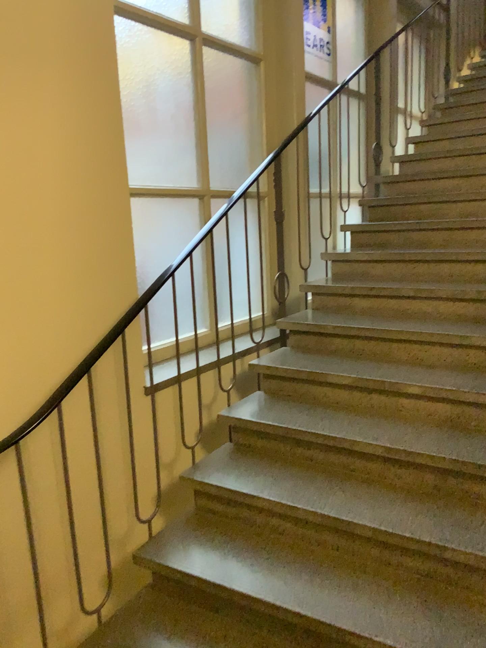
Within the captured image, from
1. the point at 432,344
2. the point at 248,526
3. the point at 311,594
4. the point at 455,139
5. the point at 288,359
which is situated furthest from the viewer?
the point at 455,139

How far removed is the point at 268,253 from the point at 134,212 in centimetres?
79

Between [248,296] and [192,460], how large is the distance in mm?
937

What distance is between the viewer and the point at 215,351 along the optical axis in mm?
2660

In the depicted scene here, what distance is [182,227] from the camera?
9.76ft

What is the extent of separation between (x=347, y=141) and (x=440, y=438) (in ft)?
9.20

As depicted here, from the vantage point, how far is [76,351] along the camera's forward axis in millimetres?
2135

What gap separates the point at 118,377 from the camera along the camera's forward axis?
2.25 metres

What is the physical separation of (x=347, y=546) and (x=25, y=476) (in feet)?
3.92

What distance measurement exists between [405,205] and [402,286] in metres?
0.82

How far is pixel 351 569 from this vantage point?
6.08 feet

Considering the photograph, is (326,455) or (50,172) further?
(326,455)

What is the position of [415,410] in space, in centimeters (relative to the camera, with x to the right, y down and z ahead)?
(75, 40, 233)

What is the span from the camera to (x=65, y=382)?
6.76 ft

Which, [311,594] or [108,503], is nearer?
[311,594]

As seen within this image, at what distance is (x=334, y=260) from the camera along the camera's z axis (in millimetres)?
3531

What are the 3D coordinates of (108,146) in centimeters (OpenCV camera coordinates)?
(-54, -69, 219)

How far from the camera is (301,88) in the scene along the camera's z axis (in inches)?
140

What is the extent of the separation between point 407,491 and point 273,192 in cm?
177

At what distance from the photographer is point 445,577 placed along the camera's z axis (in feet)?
5.84

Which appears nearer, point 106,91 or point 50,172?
point 50,172

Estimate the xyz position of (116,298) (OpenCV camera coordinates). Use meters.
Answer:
(-0.54, -0.08, 2.31)

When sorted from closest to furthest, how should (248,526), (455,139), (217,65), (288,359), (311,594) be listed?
1. (311,594)
2. (248,526)
3. (288,359)
4. (217,65)
5. (455,139)
